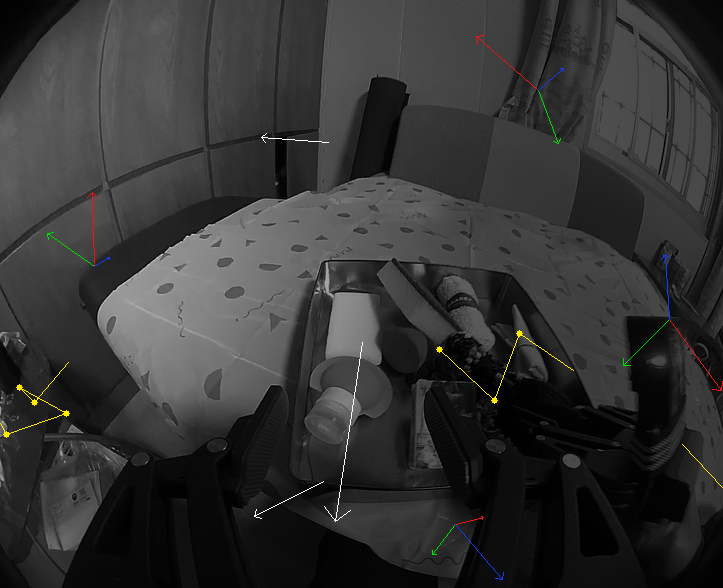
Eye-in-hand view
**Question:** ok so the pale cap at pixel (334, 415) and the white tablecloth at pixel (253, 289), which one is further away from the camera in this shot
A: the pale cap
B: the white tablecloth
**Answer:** B

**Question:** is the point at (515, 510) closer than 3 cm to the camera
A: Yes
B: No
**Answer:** B

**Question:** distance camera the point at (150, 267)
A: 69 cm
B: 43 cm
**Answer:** B

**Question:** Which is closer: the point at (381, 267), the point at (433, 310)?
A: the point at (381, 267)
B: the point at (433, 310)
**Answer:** B

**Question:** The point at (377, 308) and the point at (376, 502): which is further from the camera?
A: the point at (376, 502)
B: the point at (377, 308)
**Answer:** B

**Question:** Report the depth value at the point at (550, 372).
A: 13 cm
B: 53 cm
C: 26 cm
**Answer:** C

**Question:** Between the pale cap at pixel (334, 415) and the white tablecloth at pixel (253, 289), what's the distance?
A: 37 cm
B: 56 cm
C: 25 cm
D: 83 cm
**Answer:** C

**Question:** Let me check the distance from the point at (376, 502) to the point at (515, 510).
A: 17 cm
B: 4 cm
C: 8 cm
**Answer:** A

